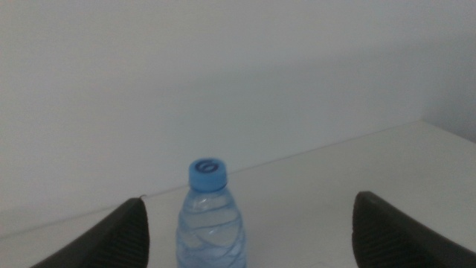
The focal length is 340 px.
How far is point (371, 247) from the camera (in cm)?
10.3
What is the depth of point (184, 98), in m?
0.47
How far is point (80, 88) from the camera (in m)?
0.41
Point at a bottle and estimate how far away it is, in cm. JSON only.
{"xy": [210, 238], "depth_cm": 28.1}
